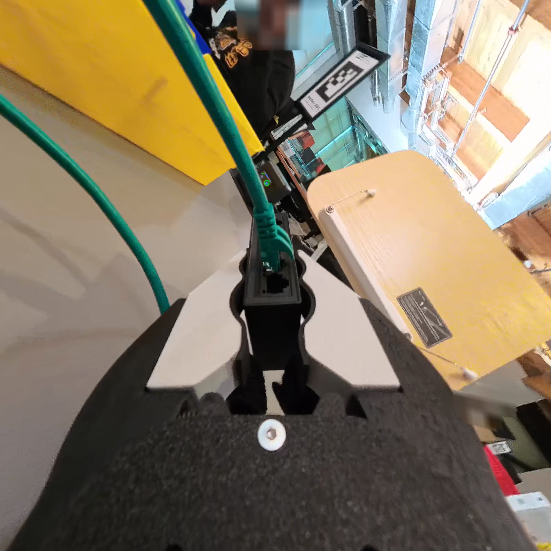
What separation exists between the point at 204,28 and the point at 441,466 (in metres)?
1.680

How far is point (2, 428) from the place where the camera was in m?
0.083

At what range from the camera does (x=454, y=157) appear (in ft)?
13.668

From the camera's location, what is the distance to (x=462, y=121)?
13.475 feet

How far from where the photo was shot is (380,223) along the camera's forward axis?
13.64 inches

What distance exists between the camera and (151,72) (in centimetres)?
19.4

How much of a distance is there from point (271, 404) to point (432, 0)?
426.4cm

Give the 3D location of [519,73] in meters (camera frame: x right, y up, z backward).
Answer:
(2.975, 2.457, -2.818)

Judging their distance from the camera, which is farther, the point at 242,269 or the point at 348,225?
the point at 348,225

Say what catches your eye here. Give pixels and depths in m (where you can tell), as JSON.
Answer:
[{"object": "green ethernet cord", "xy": [208, 98]}, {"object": "black switch", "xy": [273, 316], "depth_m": 0.097}]

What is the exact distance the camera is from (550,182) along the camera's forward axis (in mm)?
2182

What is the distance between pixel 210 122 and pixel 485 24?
15.530 ft

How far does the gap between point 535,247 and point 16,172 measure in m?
5.803

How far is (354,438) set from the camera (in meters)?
0.049

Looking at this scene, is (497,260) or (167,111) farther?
(497,260)

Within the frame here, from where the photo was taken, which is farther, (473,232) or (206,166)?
(473,232)

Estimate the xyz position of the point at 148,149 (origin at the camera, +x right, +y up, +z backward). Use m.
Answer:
(-0.142, 0.142, -0.260)

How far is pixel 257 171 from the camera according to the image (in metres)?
0.498
